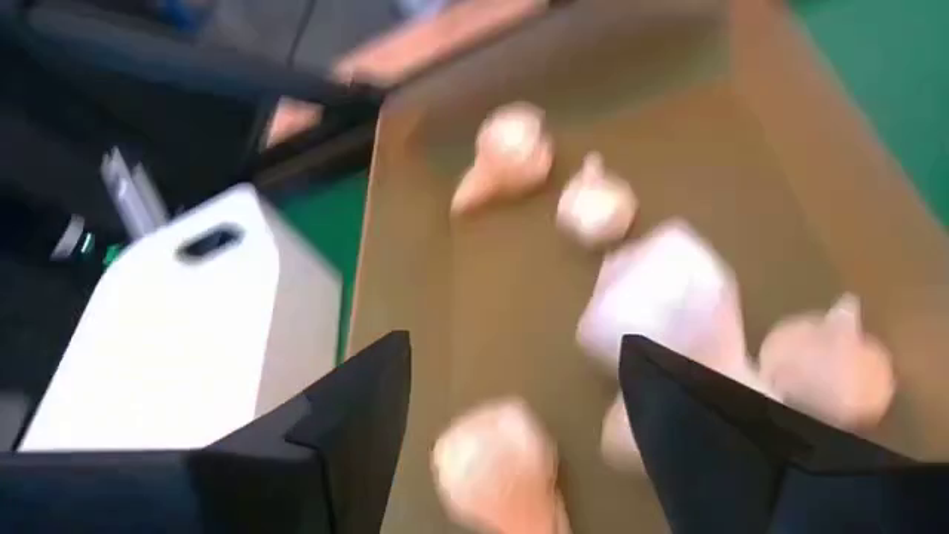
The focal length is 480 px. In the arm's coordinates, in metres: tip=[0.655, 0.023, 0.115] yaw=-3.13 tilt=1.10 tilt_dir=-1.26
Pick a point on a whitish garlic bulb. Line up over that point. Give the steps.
Whitish garlic bulb: pixel (496, 450)
Going straight down, the gripper lands at: (642, 462)
Gap right in the picture ≈ -0.042 m
Gap up in the picture ≈ 0.001 m
Picture right, in the arm's axes = (cos(yaw), sin(yaw)) = (cos(-3.13), sin(-3.13)) = (-1.000, -0.012)
Picture up, in the arm's axes = (-sin(yaw), cos(yaw)) = (0.012, -1.000)
Move = gap right × picture right + gap up × picture up = -0.042 × (-1.000, -0.012) + 0.001 × (0.012, -1.000) = (0.042, 0.000) m
Goal = tip + move = (0.655, 0.023) + (0.042, 0.000) = (0.697, 0.023) m
Distance to move = √(0.042² + 0.000²) = 0.042 m
Lined up before moving (within 0.02 m)? 0.042 ≥ 0.02, so no
